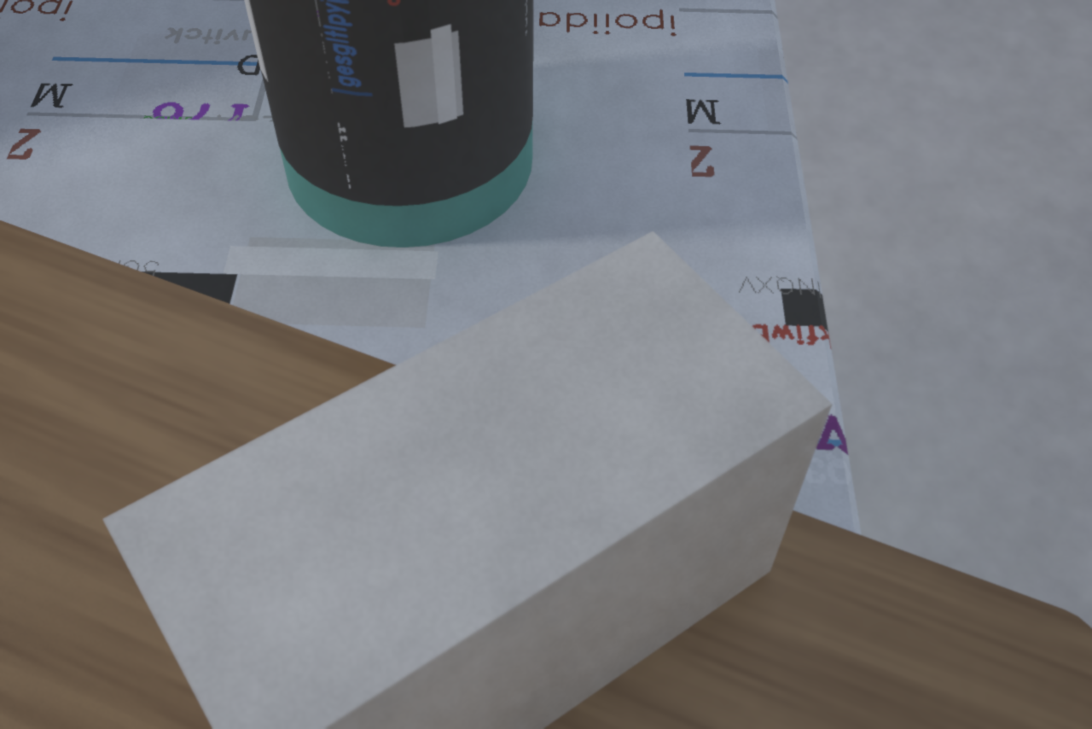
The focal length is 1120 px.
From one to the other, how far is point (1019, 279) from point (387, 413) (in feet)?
4.294

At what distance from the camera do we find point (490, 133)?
0.888 feet

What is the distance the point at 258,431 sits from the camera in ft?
0.832

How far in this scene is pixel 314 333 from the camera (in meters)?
0.271

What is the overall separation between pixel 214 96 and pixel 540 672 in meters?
0.209

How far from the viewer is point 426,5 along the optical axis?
0.233 metres

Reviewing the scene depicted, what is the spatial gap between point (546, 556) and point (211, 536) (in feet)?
0.166

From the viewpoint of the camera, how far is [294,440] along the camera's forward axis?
18.0 cm

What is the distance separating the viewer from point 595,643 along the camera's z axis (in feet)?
0.646

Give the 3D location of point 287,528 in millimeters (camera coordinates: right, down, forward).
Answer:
(-39, 25, 170)

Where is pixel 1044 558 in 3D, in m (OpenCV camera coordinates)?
(0.498, 0.194, 1.120)

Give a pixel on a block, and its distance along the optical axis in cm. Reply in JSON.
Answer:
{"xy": [486, 514], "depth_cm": 17.2}

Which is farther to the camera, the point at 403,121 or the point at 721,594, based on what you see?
the point at 403,121

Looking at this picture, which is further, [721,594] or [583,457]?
[721,594]

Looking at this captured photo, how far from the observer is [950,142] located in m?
1.490

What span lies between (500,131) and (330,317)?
6.2 centimetres

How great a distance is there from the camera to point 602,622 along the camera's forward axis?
192 millimetres

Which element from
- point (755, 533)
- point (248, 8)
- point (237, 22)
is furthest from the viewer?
point (237, 22)
